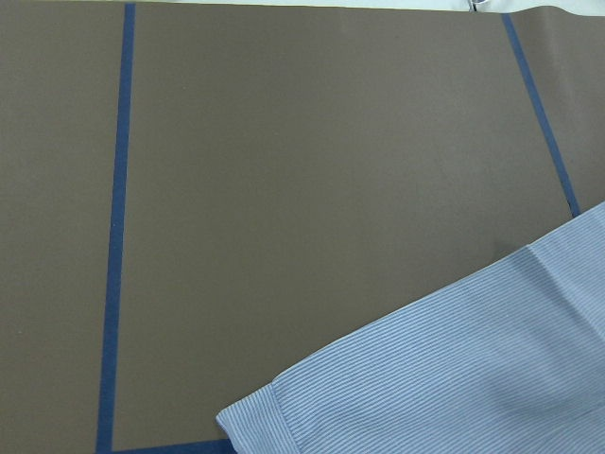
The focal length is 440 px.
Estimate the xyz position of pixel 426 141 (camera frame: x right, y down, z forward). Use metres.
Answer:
(0.115, -0.082, 0.409)

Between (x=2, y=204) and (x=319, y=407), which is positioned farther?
(x=2, y=204)

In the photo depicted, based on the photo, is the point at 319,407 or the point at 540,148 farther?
the point at 540,148

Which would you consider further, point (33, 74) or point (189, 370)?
point (33, 74)

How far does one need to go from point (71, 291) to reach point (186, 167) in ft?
0.423

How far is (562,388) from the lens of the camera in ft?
1.083

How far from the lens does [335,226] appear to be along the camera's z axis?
1.195ft

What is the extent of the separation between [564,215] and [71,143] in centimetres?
43.4

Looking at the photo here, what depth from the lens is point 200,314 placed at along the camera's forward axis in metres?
0.324

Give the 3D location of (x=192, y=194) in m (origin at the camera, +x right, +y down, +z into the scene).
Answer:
(-0.090, -0.029, 0.358)

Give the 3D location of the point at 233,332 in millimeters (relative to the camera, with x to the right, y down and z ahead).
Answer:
(-51, 75, 322)

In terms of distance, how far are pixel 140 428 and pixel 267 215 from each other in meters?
0.178

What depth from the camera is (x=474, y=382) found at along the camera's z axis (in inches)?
12.83

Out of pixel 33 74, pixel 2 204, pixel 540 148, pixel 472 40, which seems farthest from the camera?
pixel 472 40

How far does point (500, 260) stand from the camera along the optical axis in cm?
36.9

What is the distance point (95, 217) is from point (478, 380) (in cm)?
31.6

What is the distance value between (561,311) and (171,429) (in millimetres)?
311

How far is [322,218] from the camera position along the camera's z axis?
36.6cm

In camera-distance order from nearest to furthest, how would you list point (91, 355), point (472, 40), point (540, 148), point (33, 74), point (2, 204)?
point (91, 355) < point (2, 204) < point (33, 74) < point (540, 148) < point (472, 40)

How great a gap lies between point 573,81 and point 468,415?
1.195 feet

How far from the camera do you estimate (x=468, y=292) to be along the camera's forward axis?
1.170 ft

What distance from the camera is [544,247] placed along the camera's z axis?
0.381 meters

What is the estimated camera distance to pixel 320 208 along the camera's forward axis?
14.52 inches
